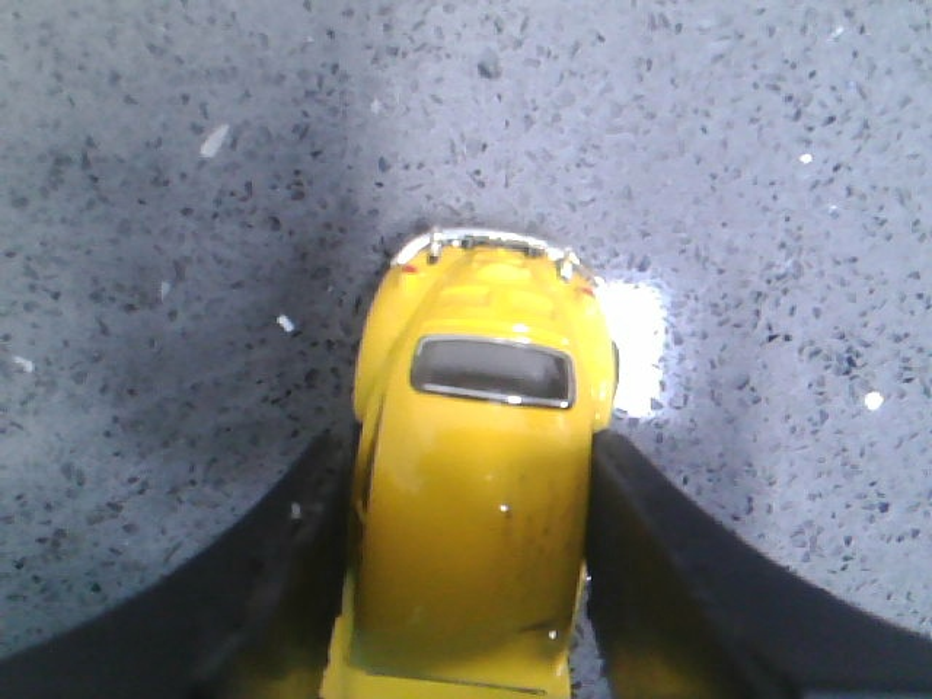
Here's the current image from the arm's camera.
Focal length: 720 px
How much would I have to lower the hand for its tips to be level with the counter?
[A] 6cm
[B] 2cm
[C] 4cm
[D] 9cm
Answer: B
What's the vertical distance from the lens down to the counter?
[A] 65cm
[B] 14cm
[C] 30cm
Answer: B
